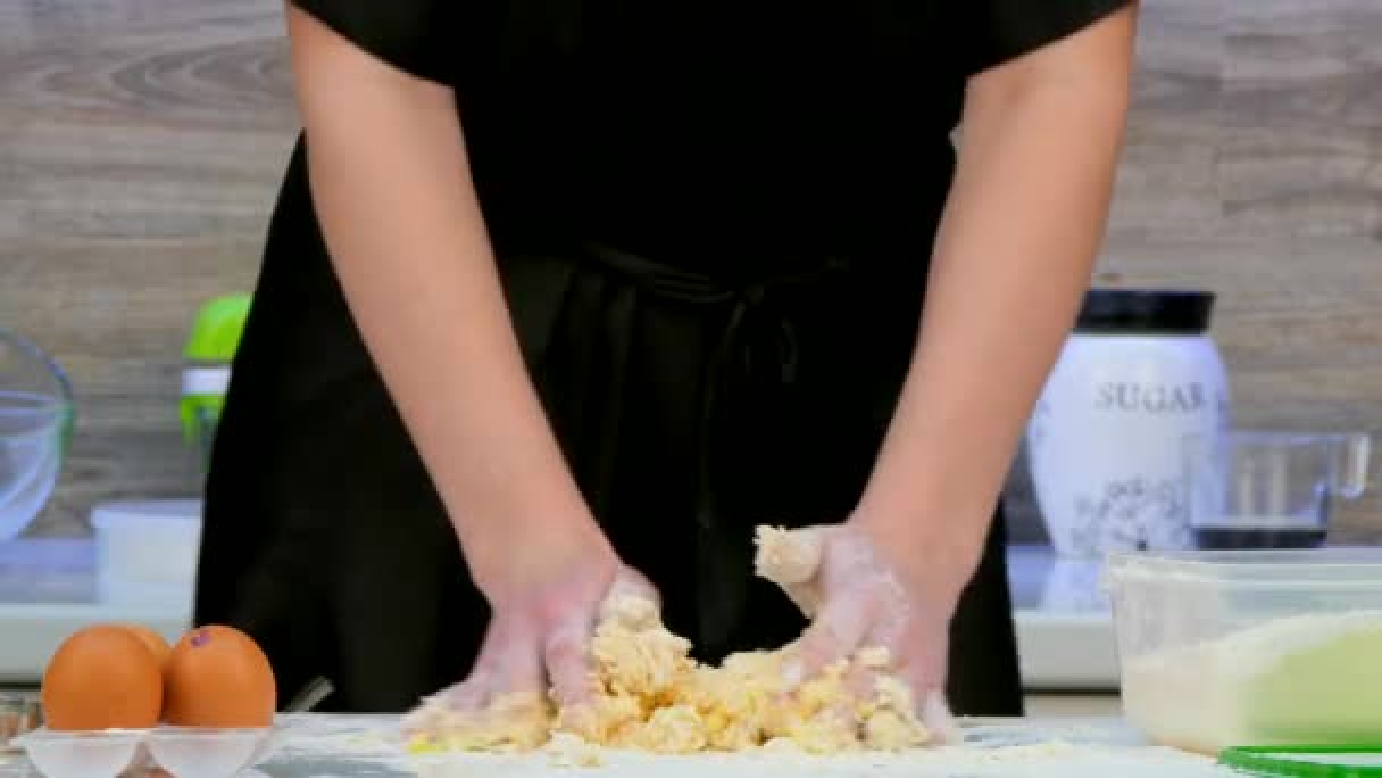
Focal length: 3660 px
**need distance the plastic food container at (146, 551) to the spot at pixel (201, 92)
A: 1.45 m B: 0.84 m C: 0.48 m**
C

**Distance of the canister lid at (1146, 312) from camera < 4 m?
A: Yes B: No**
A

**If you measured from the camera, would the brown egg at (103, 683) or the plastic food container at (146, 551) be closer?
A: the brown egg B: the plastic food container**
A

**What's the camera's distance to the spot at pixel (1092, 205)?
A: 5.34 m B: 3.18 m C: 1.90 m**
C

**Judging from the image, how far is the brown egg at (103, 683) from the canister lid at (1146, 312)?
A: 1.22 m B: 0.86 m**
A

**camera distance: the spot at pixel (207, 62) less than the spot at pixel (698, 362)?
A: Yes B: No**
B

